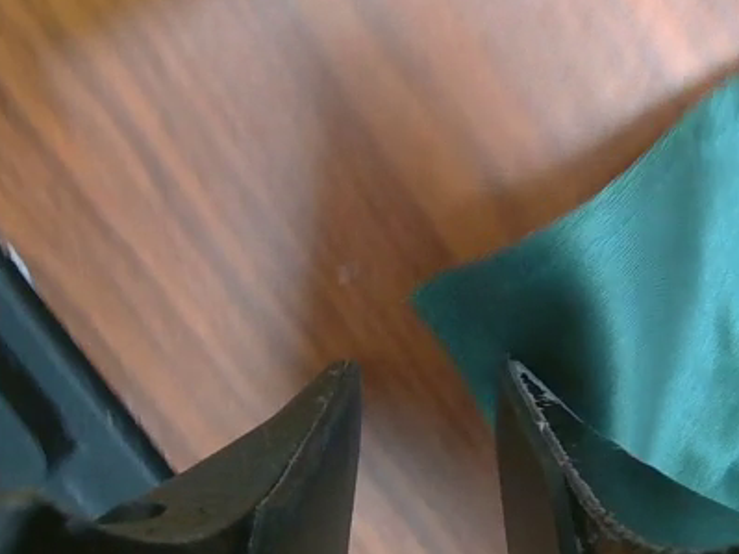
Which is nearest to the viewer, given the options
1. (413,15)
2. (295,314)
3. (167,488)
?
(167,488)

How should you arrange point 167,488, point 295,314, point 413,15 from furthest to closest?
1. point 295,314
2. point 413,15
3. point 167,488

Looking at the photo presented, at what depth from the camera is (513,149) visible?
0.454 ft

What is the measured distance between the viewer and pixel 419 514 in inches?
6.51

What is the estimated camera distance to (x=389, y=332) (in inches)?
6.02

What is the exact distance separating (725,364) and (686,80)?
0.06 meters

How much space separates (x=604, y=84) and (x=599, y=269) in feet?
0.12

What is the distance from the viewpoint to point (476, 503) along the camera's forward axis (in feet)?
0.53

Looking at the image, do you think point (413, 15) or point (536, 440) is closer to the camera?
point (536, 440)

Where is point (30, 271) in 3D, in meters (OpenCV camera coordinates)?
(-0.071, -0.001, 0.159)

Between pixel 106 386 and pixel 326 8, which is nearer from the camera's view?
pixel 326 8

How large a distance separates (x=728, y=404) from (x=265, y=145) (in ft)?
0.36

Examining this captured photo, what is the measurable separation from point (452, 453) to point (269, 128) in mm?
79

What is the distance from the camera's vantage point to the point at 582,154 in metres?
0.14

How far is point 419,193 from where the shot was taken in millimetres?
143

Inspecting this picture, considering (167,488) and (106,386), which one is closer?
(167,488)

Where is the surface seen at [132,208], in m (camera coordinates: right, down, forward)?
(-0.048, -0.014, 0.152)

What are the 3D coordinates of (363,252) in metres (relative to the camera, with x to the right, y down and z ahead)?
(-0.001, -0.005, 0.148)

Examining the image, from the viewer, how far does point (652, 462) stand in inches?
6.05

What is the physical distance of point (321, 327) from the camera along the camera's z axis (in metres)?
0.15

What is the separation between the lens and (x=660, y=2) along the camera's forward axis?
0.418 feet

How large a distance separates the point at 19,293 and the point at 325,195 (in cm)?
6.9

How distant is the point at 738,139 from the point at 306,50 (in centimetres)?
8.3
